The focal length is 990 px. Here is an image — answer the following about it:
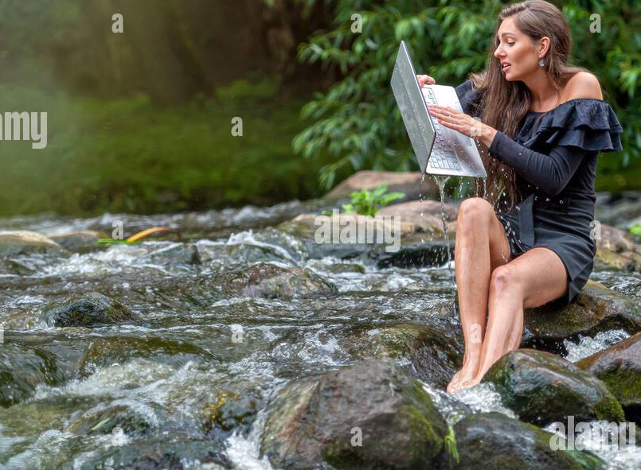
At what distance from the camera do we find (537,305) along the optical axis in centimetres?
403

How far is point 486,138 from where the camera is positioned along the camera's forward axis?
374cm

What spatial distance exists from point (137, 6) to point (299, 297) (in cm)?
949

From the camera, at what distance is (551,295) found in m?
4.00

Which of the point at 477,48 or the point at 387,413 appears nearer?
the point at 387,413

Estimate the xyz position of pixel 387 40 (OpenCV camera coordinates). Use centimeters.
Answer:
(62, -181, 923)

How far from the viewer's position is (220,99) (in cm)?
1367

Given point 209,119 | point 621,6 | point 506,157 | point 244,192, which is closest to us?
point 506,157

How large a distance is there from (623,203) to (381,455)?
6644 millimetres

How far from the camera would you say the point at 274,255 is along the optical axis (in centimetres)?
635

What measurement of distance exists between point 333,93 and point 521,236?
5.66 meters

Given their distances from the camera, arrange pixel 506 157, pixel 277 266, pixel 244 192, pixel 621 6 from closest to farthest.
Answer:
pixel 506 157
pixel 277 266
pixel 621 6
pixel 244 192

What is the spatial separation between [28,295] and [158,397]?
1958mm

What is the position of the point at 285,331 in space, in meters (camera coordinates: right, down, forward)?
(-0.16, 0.44, 4.49)

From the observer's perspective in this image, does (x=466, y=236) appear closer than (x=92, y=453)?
No

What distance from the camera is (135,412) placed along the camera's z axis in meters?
3.47

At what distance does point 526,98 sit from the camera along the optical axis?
409 centimetres

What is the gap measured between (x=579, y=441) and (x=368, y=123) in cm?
636

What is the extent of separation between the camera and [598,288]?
4349 mm

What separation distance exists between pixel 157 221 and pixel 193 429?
5.86 metres

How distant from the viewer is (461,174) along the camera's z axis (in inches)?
143

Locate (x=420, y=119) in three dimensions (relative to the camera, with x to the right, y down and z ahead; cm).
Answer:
(38, -43, 371)

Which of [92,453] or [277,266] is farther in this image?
[277,266]
